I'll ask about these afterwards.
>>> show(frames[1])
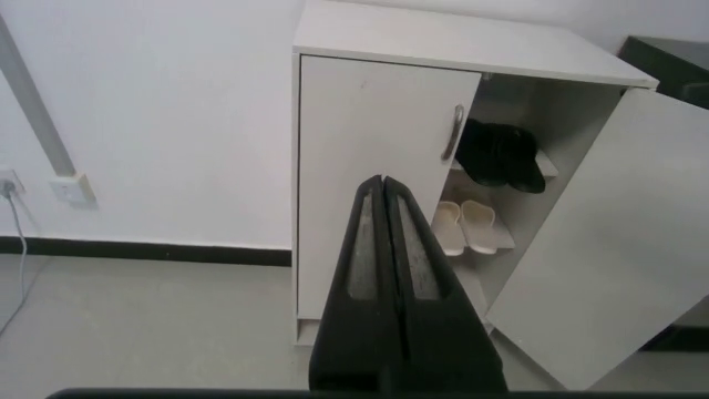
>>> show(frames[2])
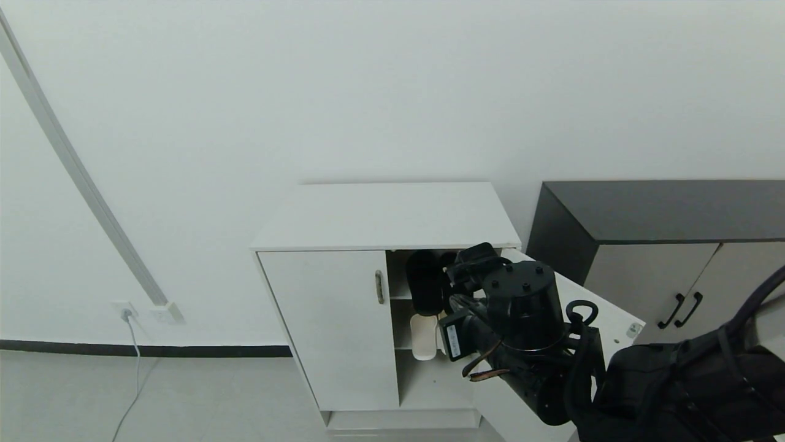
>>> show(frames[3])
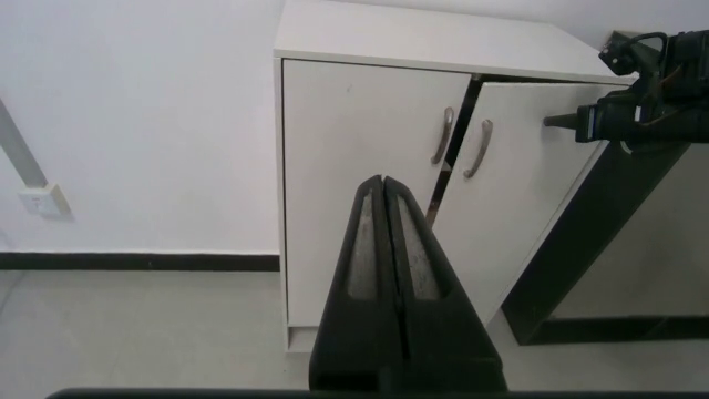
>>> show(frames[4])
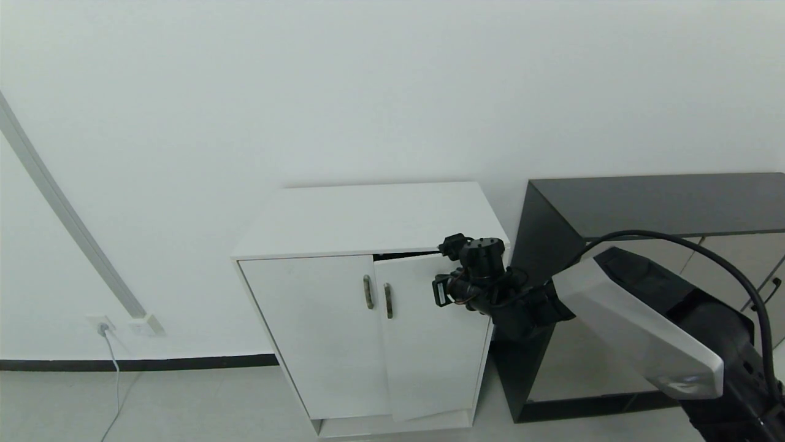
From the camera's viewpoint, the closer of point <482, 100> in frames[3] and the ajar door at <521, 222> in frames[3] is point <482, 100> in frames[3].
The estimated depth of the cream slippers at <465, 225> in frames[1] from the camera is 88.1 cm.
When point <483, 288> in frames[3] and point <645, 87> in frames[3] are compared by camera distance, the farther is point <483, 288> in frames[3].
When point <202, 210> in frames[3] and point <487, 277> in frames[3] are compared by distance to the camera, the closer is point <487, 277> in frames[3].
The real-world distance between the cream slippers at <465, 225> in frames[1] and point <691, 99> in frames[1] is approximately 47.0 cm.
